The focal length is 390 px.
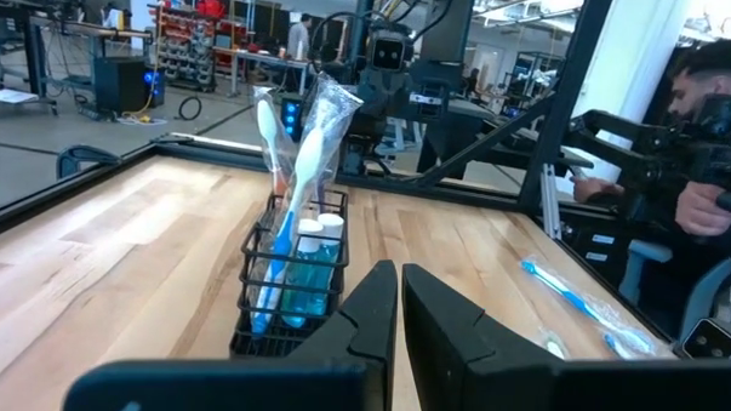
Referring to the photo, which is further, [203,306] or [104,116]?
[104,116]

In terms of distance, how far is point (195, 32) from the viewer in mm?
4139

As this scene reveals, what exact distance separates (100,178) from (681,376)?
0.695 m

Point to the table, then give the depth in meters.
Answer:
(481,261), 0.563 meters

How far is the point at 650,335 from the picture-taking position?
456mm

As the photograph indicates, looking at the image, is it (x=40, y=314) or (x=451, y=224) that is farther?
(x=451, y=224)

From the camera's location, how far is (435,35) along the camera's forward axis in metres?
0.584

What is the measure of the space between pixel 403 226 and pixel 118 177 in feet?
1.485

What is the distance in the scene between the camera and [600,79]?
329.9 centimetres

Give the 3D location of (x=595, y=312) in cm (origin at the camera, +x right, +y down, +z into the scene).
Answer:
(28.5, 13.2, 48.2)

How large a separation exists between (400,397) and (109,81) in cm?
394.1

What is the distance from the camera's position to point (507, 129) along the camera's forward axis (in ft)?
2.466

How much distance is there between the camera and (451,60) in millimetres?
574

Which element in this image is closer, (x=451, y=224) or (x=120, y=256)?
(x=120, y=256)

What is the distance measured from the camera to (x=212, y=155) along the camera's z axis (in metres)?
0.748

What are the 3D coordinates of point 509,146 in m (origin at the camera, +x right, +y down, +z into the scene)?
(0.286, -0.118, 0.781)

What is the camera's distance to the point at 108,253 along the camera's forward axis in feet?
1.376

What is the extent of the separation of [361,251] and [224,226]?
0.187 m
